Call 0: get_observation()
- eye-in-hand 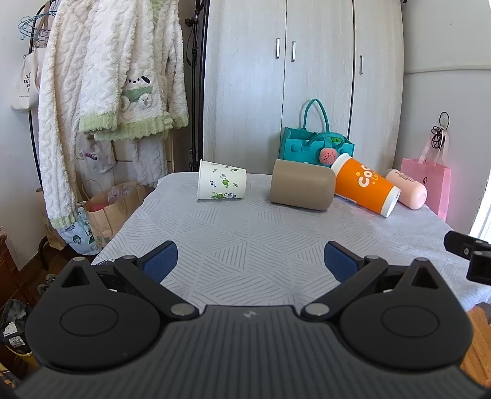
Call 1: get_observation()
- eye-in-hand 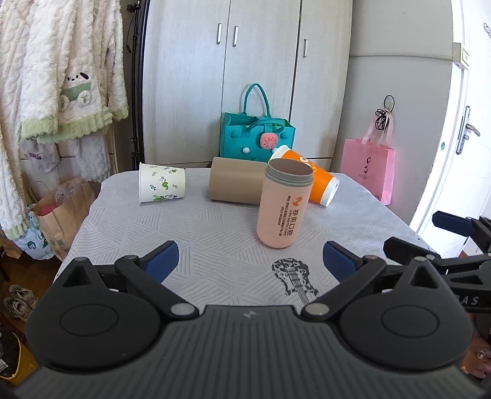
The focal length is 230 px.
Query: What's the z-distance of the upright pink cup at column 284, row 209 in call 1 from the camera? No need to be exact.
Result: 27 cm
